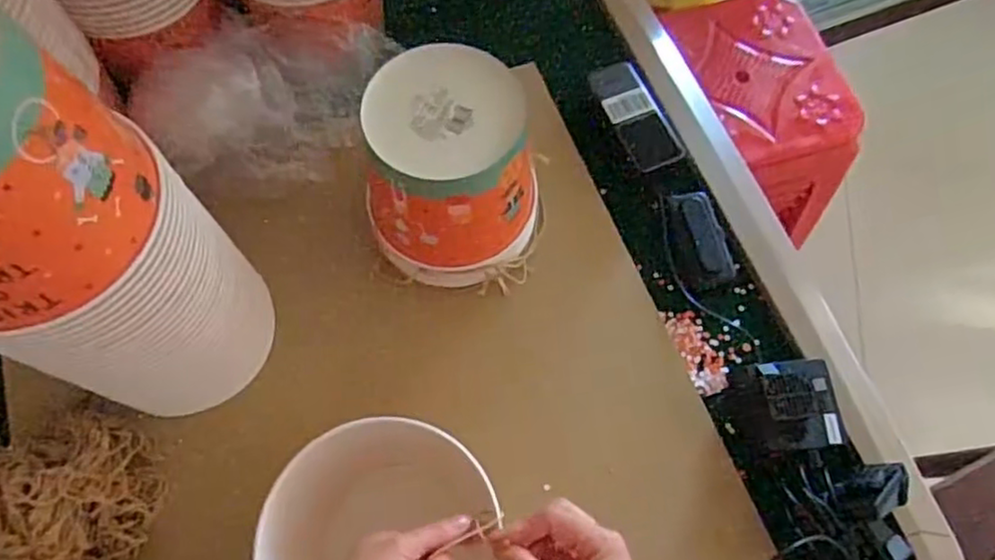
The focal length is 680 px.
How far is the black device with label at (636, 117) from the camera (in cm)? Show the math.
Opposite edges: (607, 66), (664, 166)
Actual span: about 11.9 cm
Span in pixels = sqrt((664 - 607)^2 + (166 - 66)^2) = 115 px
Depth = focal length * actual span / span in pixels = 680 * 11.9 / 115 = 70.4 cm
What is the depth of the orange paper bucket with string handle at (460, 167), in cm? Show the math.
Opposite edges: (448, 43), (448, 287)
Actual span: about 21.6 cm
Span in pixels = 287 - 43 = 244 px
Depth = focal length * actual span / span in pixels = 680 * 21.6 / 244 = 60.2 cm
